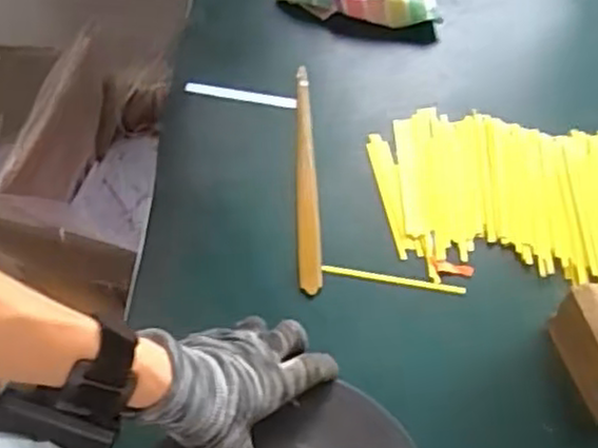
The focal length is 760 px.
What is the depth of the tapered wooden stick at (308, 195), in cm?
62.2
